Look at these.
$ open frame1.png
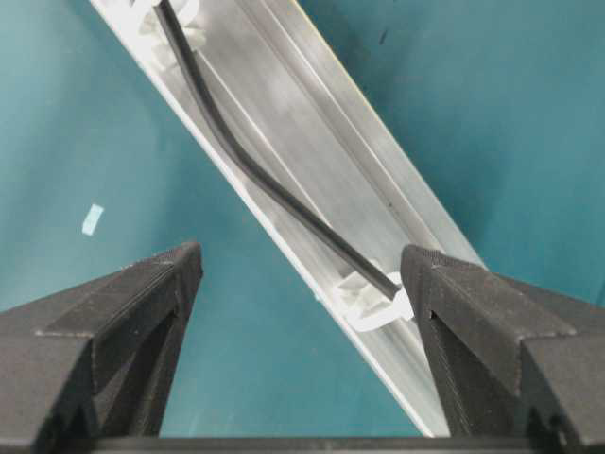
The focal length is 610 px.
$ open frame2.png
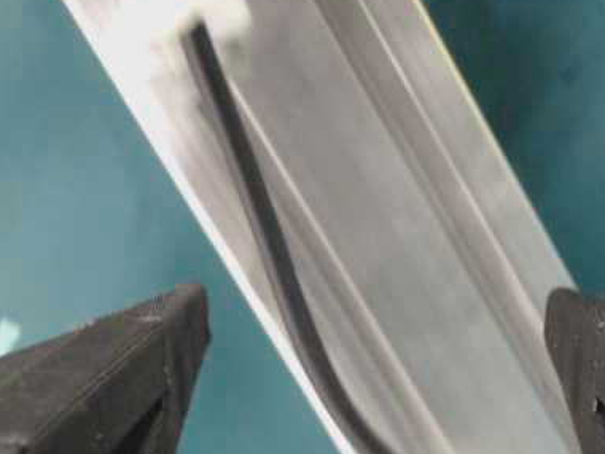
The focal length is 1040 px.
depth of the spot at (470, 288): 21.7 centimeters
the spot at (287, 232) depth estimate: 21.0 centimeters
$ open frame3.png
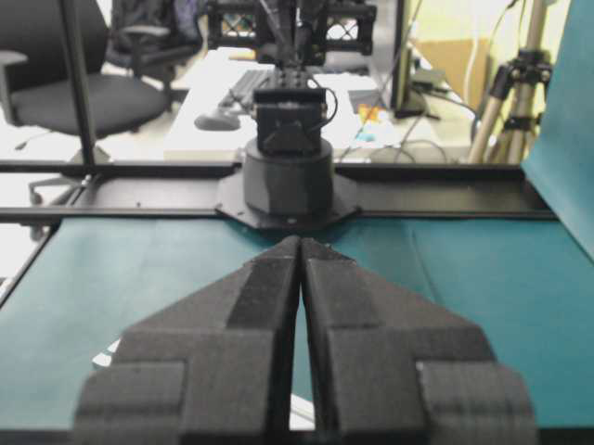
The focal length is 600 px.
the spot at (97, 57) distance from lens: 248.3 centimeters
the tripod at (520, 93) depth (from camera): 111.6 centimeters
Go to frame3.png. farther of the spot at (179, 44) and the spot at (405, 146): The spot at (179, 44)
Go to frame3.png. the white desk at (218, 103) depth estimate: 141.4 centimeters
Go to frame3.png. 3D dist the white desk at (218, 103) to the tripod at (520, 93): 66.7 centimeters
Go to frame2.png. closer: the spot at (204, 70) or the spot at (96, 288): The spot at (204, 70)
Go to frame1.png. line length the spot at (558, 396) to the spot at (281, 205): 16.7 centimeters
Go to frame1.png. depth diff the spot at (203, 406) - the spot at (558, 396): 18.4 centimeters
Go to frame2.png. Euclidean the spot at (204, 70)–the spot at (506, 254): 7.5 centimeters
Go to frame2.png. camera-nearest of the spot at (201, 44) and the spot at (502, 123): The spot at (201, 44)
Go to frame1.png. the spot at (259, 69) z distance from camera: 23.3 centimeters
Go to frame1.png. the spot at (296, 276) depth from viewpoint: 26.2 centimeters
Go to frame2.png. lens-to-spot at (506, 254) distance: 21.6 centimeters
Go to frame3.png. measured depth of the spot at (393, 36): 119.9 centimeters
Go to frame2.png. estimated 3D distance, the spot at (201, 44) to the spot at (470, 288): 7.8 centimeters
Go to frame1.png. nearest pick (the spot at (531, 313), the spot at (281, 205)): The spot at (531, 313)
